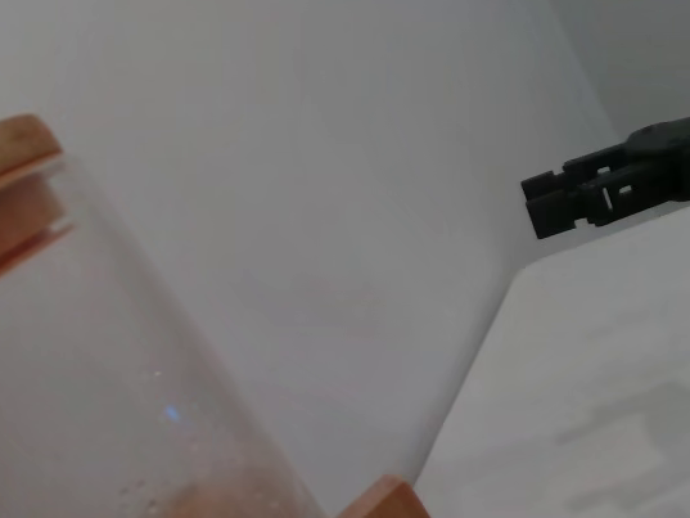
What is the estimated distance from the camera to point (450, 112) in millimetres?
761

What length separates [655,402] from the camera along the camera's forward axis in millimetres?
438

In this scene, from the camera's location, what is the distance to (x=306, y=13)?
61.3 centimetres

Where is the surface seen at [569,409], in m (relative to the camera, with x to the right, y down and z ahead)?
(0.138, 0.093, 0.484)

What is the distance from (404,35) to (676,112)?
0.50 metres

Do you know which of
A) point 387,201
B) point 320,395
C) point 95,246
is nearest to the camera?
point 95,246

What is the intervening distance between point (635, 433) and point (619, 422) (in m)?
0.02

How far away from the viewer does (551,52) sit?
40.50 inches

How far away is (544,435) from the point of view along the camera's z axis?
18.68 inches

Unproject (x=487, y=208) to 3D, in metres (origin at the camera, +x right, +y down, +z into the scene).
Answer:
(0.140, -0.049, 0.766)

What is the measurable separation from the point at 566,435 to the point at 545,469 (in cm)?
3.0

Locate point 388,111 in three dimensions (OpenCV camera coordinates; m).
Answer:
(0.038, -0.127, 0.673)

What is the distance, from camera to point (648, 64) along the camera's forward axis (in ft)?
3.42

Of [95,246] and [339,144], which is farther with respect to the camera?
[339,144]

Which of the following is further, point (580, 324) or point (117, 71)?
point (580, 324)

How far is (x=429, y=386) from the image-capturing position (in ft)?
1.99

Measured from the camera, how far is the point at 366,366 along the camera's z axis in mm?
556

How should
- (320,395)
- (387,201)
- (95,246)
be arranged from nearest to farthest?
(95,246)
(320,395)
(387,201)

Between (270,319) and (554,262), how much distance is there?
31.5cm

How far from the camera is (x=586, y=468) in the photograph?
0.42m

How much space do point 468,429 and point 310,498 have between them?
13.3 centimetres

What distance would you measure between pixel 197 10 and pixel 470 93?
0.37 m

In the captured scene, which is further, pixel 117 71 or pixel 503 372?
pixel 503 372
